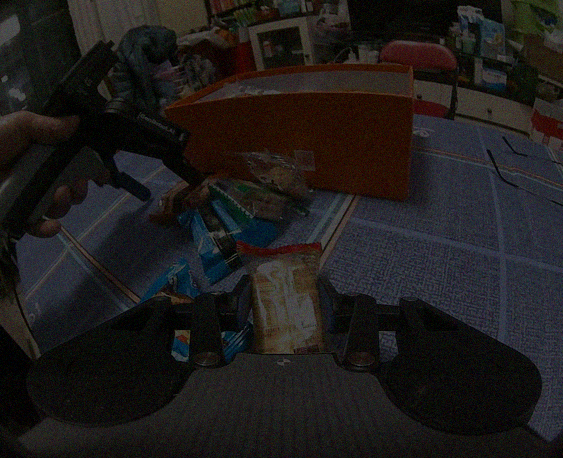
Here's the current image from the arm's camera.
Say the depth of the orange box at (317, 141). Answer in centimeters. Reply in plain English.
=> Approximately 22.9 cm.
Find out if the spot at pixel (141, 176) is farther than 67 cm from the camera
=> No
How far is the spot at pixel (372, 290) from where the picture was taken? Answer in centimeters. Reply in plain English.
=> Depth: 17.2 cm.
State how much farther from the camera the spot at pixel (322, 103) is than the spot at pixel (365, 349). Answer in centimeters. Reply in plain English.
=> About 14.1 cm.
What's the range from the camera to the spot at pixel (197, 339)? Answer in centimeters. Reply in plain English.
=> Close to 6.5 cm.
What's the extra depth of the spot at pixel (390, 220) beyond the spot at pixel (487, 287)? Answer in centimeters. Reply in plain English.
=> I'd say 7.0 cm.
